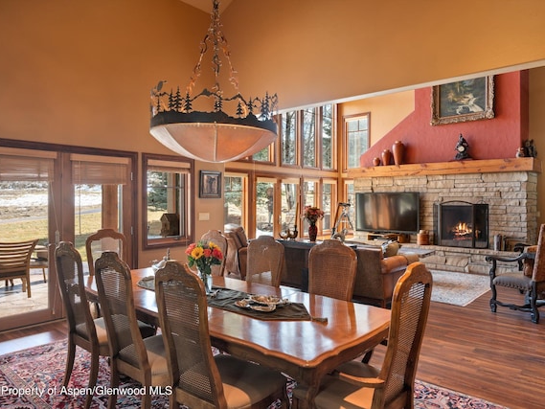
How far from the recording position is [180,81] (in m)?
5.86

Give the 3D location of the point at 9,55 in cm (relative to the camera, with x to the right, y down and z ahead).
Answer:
(-282, -160, 426)

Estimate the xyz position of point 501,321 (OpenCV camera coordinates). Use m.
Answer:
(2.73, 1.40, 4.80)

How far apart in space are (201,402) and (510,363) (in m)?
2.96

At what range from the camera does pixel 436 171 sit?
335 inches

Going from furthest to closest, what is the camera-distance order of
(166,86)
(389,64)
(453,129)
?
(453,129) → (166,86) → (389,64)

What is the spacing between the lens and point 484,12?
387 cm

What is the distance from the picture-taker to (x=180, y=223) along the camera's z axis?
6055 mm

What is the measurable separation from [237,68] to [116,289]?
4567mm

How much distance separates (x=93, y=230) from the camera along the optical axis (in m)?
5.05

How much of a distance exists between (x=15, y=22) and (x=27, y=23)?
4.6 inches

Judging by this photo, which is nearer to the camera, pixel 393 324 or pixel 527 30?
pixel 393 324

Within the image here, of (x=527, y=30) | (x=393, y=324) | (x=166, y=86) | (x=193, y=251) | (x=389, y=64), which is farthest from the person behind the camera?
(x=166, y=86)

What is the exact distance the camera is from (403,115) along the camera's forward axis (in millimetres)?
9989

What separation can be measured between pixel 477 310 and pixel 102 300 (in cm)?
474

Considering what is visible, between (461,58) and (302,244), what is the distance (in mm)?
3168

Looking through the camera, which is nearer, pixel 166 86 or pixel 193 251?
pixel 193 251

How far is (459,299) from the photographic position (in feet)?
19.1

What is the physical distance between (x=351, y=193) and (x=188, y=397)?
9.83m

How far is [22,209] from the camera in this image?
443cm

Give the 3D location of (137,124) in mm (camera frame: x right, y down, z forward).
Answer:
(-1835, -1080, 5410)

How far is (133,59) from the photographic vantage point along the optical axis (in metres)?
5.34

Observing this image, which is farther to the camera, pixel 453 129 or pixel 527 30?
pixel 453 129
